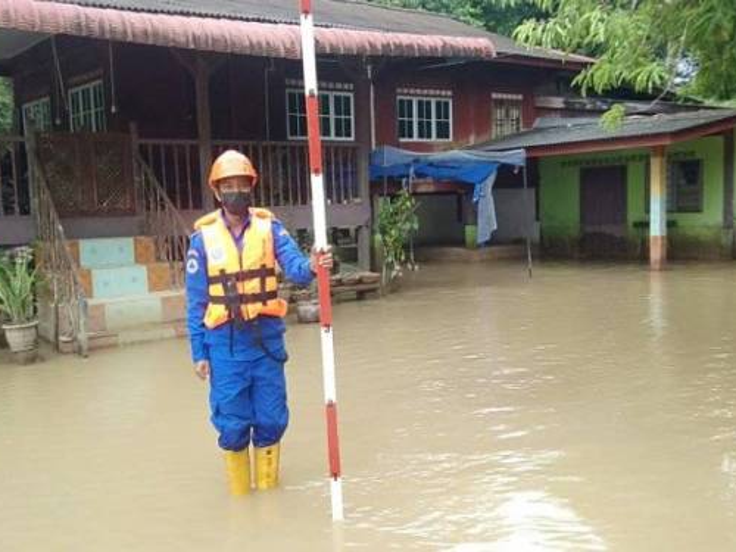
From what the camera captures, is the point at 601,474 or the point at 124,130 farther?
the point at 124,130

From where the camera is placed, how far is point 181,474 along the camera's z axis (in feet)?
16.3

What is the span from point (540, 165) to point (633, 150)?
2877 mm

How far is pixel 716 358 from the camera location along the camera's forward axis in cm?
774

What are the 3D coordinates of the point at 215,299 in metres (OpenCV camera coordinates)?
(-0.79, 0.12, 4.38)

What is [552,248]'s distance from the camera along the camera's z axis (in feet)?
66.5

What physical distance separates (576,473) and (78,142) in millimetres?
8000

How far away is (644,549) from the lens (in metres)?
3.77

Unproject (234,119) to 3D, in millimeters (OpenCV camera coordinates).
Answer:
(-2272, -2660, 14377)

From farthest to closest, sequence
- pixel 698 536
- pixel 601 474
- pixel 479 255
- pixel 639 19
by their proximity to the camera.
1. pixel 479 255
2. pixel 639 19
3. pixel 601 474
4. pixel 698 536

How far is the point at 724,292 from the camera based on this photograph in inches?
486

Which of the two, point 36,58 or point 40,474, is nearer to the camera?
point 40,474

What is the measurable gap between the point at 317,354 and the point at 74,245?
366cm

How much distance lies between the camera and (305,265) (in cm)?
434

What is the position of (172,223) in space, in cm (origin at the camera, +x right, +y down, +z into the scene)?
(-258, -70, 1112)

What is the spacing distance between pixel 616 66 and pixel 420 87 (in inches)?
456

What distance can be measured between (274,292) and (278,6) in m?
11.9

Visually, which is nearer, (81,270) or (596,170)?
(81,270)

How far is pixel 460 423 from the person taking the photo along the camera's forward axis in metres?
5.90

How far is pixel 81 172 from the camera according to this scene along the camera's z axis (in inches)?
416

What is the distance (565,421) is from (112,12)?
6.59 metres

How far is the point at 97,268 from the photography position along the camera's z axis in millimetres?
10137

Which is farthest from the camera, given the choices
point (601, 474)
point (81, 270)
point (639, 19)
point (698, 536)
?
point (81, 270)
